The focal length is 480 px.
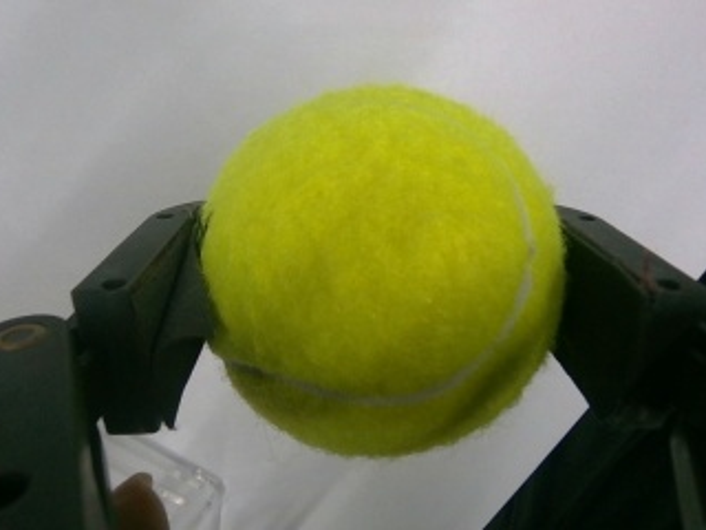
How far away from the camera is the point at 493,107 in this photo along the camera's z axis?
0.186m

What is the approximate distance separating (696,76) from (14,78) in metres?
0.256

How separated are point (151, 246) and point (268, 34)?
4.40 inches

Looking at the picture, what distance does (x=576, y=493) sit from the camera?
277 mm

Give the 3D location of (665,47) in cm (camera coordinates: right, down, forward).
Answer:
(12.5, -8.7, 19.2)

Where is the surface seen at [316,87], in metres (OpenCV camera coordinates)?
(-0.013, -0.064, 0.172)

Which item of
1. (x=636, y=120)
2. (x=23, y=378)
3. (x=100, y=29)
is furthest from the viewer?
(x=636, y=120)

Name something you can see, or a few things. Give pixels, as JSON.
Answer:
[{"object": "tennis ball", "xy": [380, 270]}]

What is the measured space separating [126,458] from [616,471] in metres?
0.252

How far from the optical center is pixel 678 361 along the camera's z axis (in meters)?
0.077

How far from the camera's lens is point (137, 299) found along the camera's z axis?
2.82 inches

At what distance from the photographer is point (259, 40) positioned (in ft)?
0.540

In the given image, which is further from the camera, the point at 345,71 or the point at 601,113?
the point at 601,113

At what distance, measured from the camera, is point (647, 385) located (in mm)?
79

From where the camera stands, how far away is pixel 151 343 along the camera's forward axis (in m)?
0.076

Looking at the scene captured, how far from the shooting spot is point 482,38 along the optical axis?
17.8cm

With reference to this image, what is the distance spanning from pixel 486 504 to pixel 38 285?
217 mm

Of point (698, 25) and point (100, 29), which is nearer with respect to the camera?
point (100, 29)
